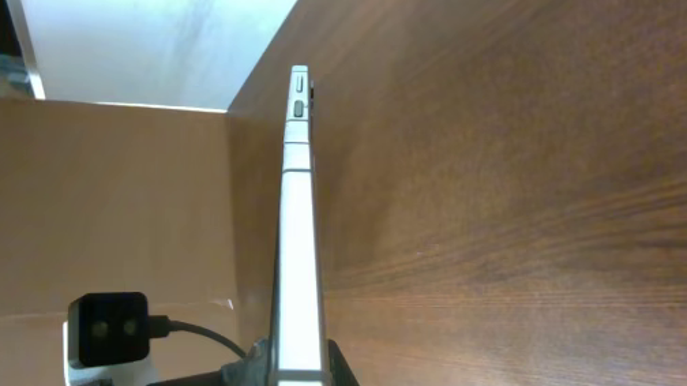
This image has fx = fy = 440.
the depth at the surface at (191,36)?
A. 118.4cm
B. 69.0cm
B. 69.0cm
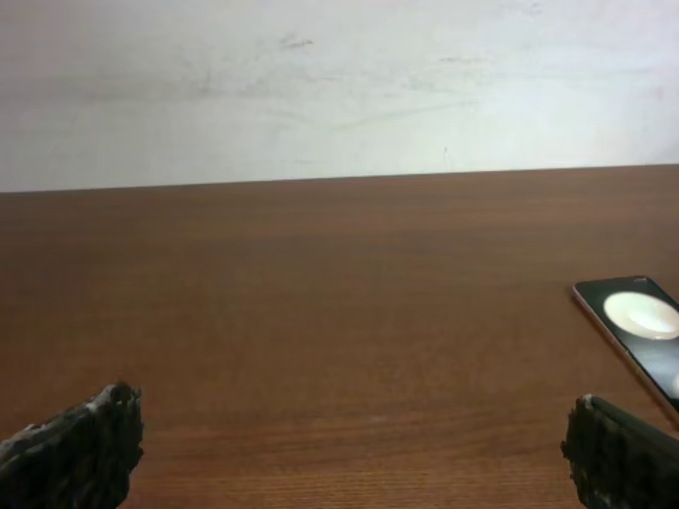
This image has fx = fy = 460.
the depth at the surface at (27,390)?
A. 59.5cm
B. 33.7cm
B. 33.7cm
